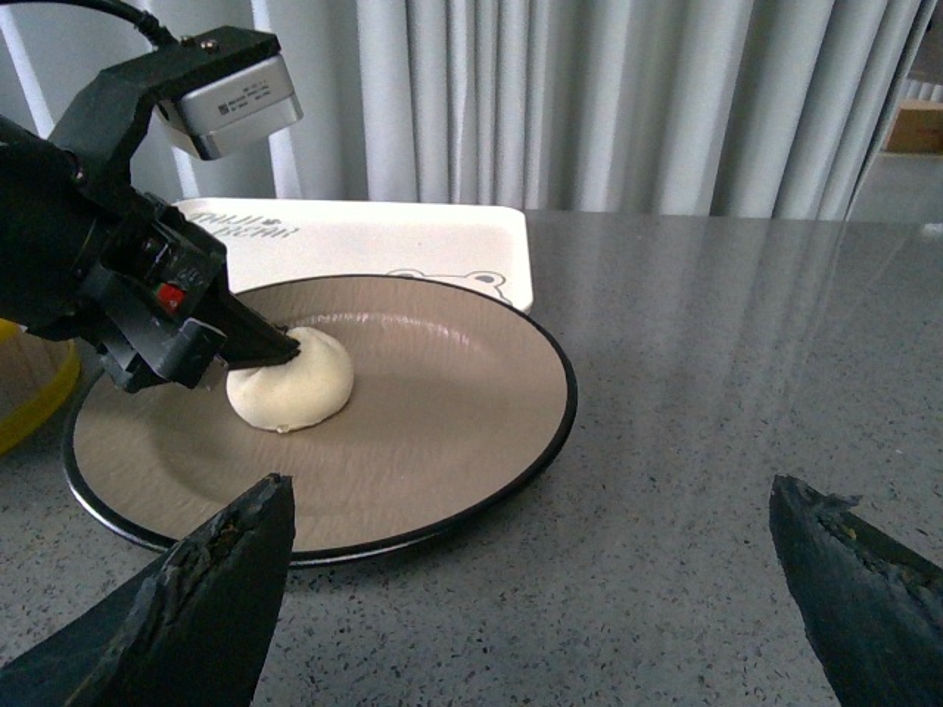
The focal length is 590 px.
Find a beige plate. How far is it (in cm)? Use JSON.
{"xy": [460, 411], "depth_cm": 29.4}
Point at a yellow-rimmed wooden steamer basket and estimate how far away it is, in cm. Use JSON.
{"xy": [37, 368], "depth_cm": 31.8}
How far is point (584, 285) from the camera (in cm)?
50.5
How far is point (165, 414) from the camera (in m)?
0.270
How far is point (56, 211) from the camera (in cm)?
19.7
